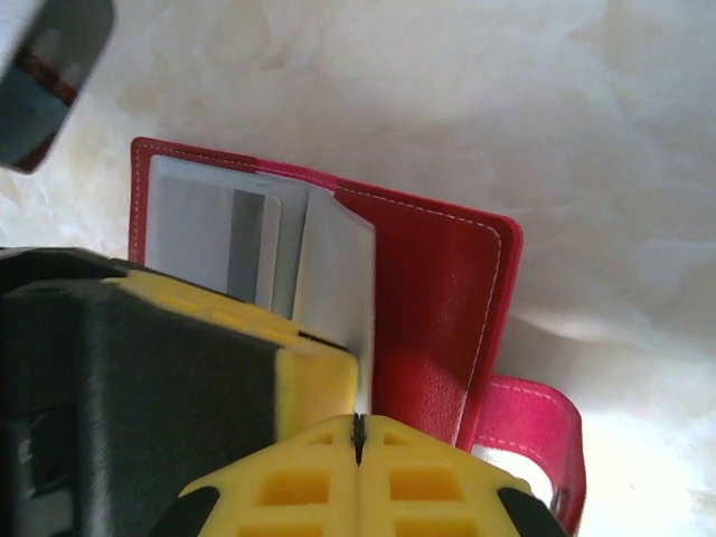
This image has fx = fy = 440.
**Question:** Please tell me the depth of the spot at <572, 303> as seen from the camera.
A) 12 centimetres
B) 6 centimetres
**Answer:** A

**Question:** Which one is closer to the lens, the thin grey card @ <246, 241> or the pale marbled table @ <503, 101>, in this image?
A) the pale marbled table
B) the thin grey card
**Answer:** A

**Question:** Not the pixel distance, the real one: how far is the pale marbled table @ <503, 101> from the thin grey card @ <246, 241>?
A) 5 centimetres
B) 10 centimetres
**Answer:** B

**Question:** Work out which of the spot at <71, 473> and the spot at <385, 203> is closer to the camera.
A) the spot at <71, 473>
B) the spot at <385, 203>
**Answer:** A

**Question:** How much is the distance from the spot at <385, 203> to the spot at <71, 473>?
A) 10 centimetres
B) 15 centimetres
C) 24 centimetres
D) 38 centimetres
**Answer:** A

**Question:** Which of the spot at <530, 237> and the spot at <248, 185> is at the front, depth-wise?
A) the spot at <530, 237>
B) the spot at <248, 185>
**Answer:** A

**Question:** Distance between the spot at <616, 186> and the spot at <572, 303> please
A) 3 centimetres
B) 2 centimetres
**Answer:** A

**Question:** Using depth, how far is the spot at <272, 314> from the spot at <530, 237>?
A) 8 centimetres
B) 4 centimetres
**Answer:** A

